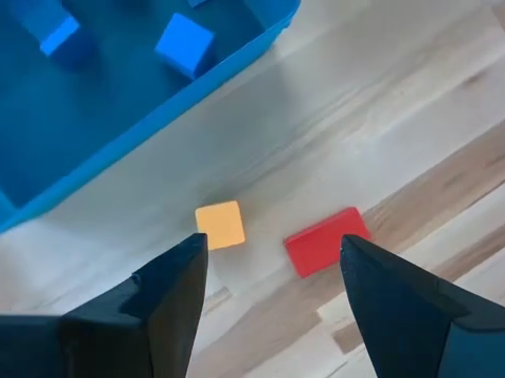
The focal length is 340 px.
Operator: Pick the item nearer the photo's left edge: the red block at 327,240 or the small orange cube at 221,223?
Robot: The small orange cube
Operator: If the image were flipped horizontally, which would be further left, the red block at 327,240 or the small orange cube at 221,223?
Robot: The red block
